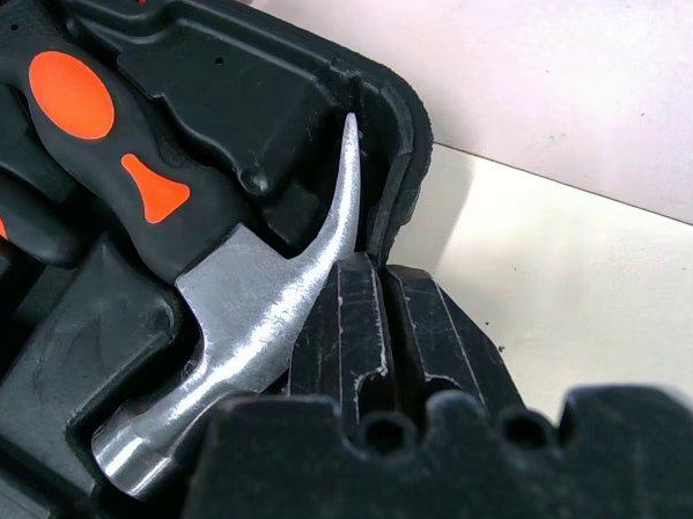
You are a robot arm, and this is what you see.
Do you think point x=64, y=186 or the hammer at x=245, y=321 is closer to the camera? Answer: hammer at x=245, y=321
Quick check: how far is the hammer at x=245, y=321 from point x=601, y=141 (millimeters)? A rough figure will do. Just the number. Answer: 114
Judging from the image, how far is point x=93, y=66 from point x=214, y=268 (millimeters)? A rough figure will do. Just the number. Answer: 72
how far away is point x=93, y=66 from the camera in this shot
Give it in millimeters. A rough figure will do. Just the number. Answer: 130
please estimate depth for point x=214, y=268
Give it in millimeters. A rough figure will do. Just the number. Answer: 114
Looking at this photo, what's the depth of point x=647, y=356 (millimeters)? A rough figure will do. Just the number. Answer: 112
